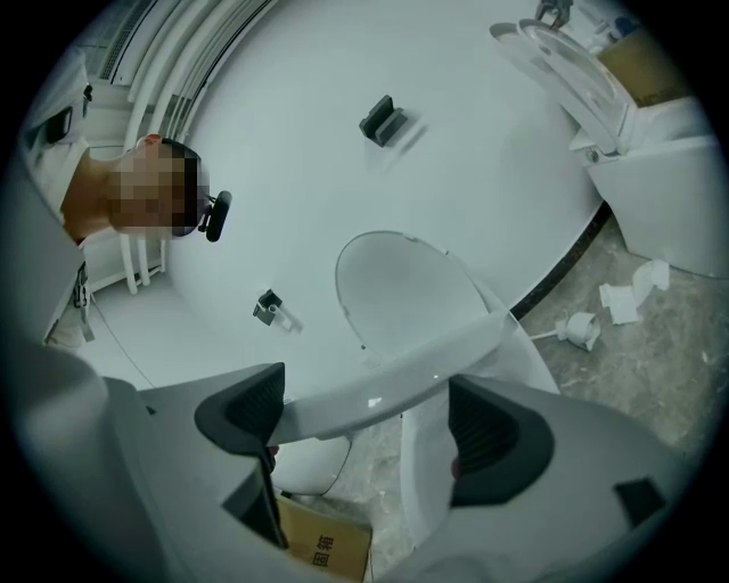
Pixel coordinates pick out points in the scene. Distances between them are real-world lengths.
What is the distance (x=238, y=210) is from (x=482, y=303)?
1.227 m

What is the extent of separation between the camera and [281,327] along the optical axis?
105.7 cm

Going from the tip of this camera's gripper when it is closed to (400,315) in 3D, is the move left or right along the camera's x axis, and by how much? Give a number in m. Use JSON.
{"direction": "right", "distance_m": 0.102}

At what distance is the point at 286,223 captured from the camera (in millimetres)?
783

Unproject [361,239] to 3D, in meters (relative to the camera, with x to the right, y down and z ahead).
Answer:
(-0.011, -0.131, 0.457)

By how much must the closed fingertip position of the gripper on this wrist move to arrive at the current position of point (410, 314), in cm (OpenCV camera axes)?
(12.8, 2.0, 34.1)

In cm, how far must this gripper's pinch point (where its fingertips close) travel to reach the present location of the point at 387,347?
41.1

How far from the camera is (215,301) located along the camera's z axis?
1192 millimetres

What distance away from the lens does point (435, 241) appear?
2.145 ft

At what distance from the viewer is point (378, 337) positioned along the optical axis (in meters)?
0.497

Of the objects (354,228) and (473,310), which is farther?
(354,228)

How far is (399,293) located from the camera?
1.467ft

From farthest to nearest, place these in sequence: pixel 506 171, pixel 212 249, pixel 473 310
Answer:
pixel 212 249
pixel 506 171
pixel 473 310

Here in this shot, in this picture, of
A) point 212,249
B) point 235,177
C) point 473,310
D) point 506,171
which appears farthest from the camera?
point 212,249

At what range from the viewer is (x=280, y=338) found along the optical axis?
110.5 cm

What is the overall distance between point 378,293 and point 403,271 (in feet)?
0.302

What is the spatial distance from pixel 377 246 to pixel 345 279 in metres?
0.137

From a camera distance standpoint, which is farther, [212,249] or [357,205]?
[212,249]

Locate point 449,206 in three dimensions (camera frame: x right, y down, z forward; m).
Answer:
(0.325, -0.314, 0.590)

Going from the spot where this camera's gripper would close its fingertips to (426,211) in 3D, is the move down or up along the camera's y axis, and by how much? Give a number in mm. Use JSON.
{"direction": "up", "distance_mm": 353}

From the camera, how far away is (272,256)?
0.874 metres

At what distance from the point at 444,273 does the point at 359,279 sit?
228 millimetres

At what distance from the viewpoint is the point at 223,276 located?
104.9 cm

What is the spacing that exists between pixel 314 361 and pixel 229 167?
136.0 centimetres

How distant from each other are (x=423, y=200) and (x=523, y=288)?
599 mm

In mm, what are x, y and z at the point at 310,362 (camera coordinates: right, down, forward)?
(-387, 529, 1117)

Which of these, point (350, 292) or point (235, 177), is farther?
point (235, 177)
